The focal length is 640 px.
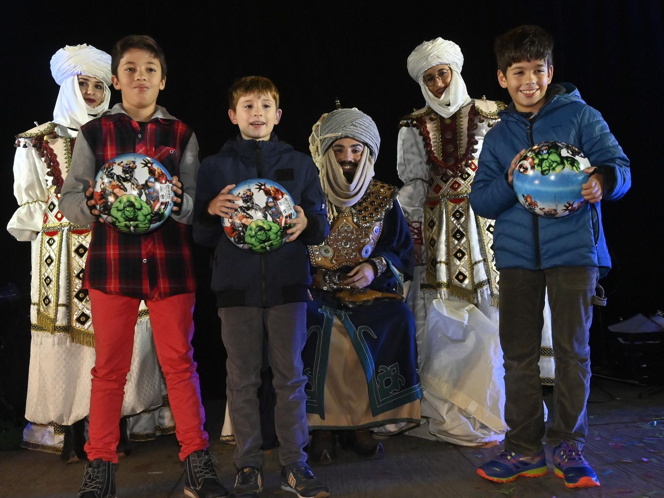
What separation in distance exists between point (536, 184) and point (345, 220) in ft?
3.65

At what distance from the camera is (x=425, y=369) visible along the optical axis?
2.98m

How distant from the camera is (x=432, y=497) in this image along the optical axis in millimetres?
2101

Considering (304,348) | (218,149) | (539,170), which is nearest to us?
(539,170)

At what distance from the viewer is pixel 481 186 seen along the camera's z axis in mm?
2419

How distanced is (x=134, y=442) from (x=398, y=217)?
1723 millimetres

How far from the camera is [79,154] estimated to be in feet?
7.36

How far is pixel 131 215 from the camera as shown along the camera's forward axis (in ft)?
6.63

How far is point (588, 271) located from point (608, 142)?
1.50ft

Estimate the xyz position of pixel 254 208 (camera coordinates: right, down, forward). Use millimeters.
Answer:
(-254, -133, 2078)

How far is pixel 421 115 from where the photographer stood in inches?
131

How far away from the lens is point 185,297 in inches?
89.4

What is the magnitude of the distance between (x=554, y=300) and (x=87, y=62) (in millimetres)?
2409

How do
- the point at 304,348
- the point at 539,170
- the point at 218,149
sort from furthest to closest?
the point at 218,149 → the point at 304,348 → the point at 539,170

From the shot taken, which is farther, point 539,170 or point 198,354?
point 198,354

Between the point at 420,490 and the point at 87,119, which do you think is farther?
the point at 87,119

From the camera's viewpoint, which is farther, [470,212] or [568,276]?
[470,212]

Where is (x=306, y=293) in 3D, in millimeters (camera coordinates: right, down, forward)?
(-93, 158, 2284)

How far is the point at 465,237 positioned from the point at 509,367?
96 centimetres

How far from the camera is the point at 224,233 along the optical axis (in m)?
2.26

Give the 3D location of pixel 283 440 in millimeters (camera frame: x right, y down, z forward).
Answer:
(-169, 667, 2212)

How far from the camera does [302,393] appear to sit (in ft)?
7.36

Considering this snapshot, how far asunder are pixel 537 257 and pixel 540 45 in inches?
29.3
